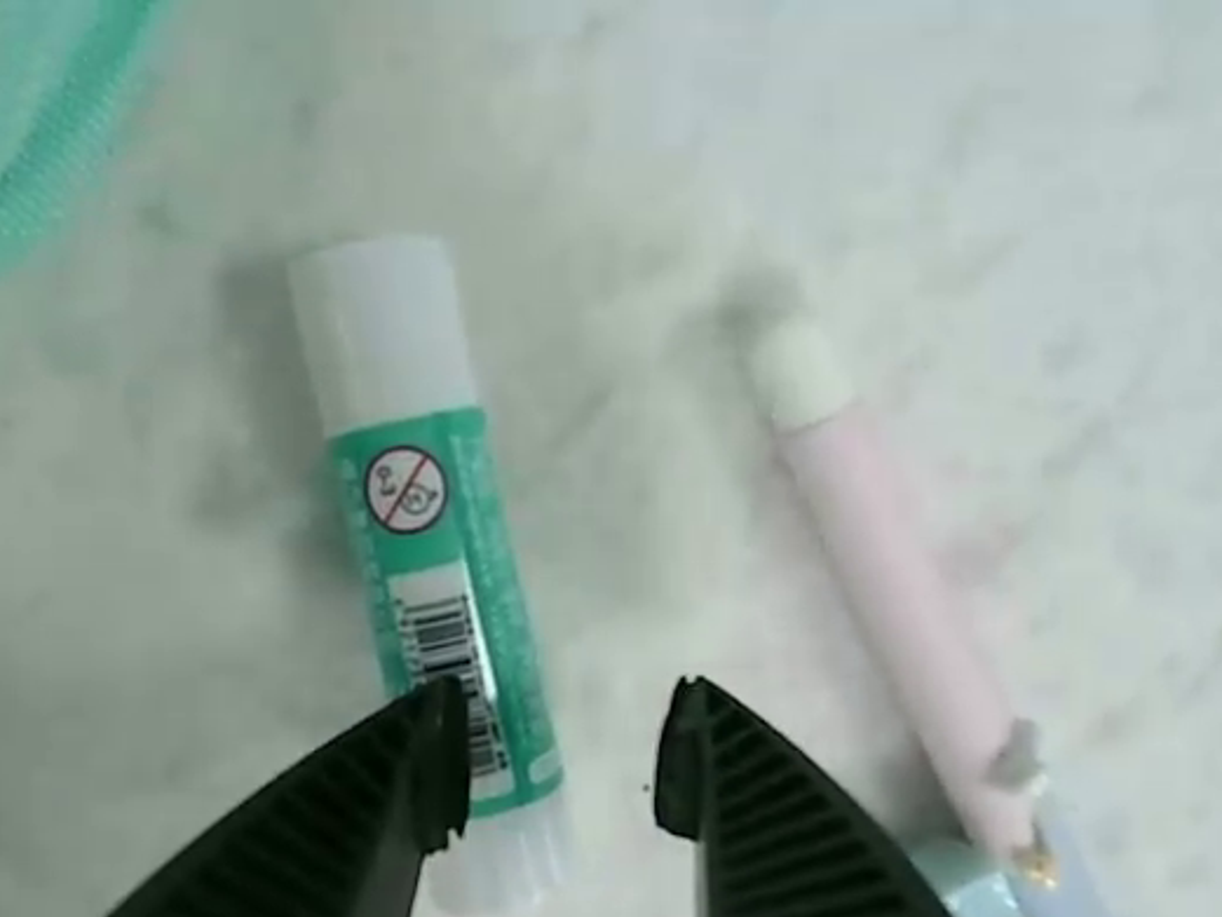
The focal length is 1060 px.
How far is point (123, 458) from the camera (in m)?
0.151
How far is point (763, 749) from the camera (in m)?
0.119
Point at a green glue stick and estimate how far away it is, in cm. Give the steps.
Position in the image: (378, 303)
Edge pixels: (364, 243), (511, 907)
Size in the image = sqrt((511 - 364)^2 + (907 - 243)^2) = 680 px
Physical size ≈ 9.2 cm
Distance from the camera = focal length * physical size / size in the image = 1060 * 9.2 / 680 = 14.3 cm
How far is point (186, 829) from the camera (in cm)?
15.6
